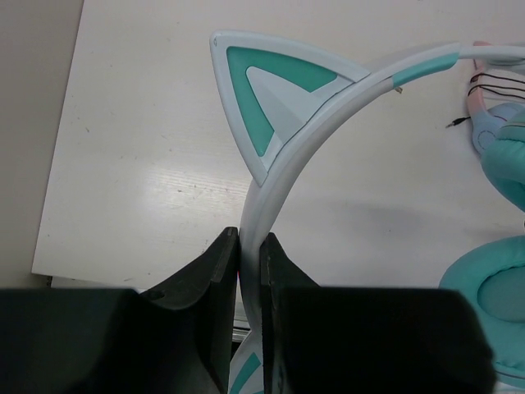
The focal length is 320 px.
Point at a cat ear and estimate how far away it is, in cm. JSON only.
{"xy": [276, 81], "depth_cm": 11.6}
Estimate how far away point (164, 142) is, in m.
0.53
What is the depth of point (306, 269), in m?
0.51
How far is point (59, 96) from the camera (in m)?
0.53
